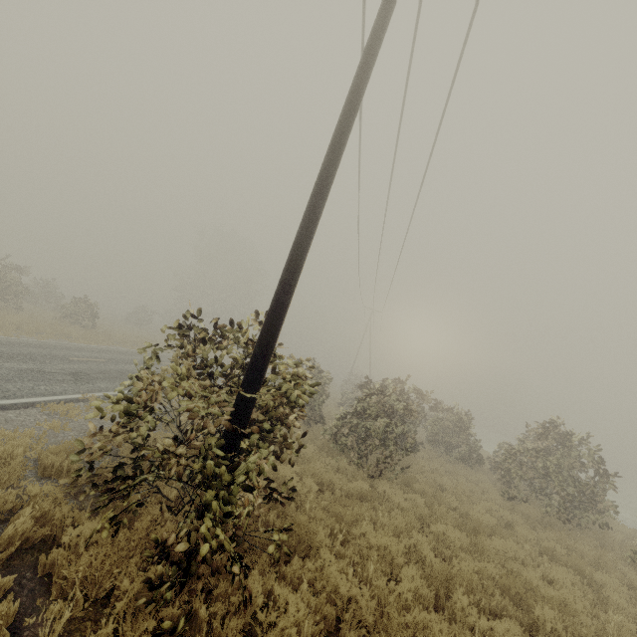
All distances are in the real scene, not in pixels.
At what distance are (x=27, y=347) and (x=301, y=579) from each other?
45.2 feet

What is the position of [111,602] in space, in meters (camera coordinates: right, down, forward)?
(-2.40, 3.31, 3.71)

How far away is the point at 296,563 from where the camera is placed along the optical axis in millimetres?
4961

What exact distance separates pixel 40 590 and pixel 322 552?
366cm

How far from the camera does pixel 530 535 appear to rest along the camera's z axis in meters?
9.00

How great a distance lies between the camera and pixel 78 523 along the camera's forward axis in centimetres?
445

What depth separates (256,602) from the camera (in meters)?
3.93

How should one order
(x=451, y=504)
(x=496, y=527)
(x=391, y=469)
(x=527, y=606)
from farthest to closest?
(x=391, y=469)
(x=451, y=504)
(x=496, y=527)
(x=527, y=606)

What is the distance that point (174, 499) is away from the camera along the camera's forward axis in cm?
587

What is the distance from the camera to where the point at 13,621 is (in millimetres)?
3258

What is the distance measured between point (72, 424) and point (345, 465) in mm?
7366

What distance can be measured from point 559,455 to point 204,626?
12588 mm

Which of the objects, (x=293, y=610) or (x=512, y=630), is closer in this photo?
(x=293, y=610)

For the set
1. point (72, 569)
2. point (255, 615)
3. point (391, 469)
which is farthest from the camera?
point (391, 469)

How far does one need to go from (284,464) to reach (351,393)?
13493mm

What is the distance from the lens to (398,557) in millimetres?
5688

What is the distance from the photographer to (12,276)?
20.3 meters

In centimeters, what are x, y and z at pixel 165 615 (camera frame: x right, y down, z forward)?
(-168, 327, 351)

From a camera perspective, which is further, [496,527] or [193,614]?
[496,527]

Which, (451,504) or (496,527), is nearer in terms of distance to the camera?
(496,527)

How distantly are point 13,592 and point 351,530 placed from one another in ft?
17.2

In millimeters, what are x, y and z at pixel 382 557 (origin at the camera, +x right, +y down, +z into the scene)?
(1225, 4568, 6078)
